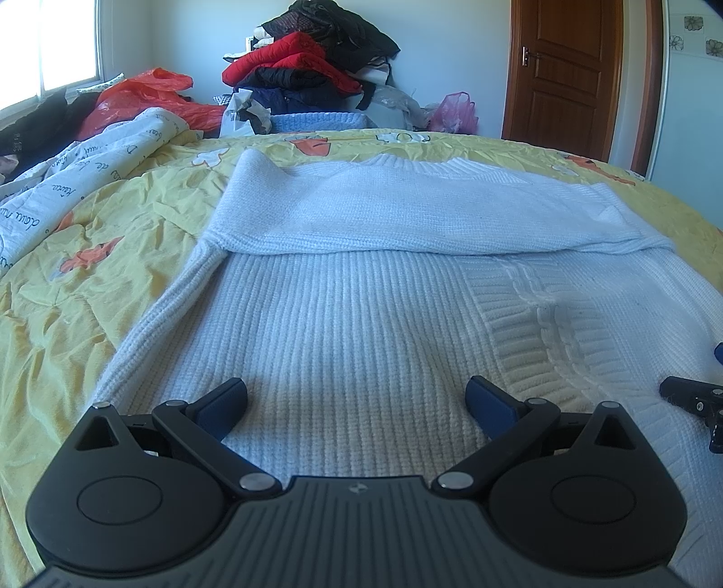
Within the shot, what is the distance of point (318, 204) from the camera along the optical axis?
0.879 feet

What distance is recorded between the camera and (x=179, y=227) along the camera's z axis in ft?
0.910

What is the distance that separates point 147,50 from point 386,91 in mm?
1993

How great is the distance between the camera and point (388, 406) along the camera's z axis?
0.136 m

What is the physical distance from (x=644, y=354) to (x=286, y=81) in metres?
1.603

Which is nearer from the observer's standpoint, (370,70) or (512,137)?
(370,70)

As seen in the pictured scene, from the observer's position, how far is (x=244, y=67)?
1367 mm

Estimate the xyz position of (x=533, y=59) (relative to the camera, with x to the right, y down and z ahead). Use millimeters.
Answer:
(1172, -1597, 1574)

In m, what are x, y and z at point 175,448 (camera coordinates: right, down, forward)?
(-0.047, 0.038, 0.073)

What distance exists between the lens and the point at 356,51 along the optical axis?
1477 mm

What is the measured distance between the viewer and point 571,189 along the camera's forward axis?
343mm

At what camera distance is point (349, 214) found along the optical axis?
24.9 cm

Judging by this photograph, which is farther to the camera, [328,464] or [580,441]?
[328,464]

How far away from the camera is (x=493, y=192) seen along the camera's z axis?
29.7 centimetres

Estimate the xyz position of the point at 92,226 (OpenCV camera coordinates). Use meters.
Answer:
(-0.311, -0.088, 0.303)

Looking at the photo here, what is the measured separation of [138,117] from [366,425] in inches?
26.64

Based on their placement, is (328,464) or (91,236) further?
(91,236)

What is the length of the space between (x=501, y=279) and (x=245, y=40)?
2504 mm

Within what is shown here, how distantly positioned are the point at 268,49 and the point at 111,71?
4.445 ft

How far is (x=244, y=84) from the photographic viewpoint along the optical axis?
4.560 ft

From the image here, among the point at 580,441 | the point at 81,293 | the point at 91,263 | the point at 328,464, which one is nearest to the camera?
the point at 580,441

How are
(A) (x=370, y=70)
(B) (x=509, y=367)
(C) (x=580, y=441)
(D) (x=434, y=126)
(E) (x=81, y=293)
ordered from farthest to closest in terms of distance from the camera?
(D) (x=434, y=126) → (A) (x=370, y=70) → (E) (x=81, y=293) → (B) (x=509, y=367) → (C) (x=580, y=441)

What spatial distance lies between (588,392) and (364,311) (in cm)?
12.7
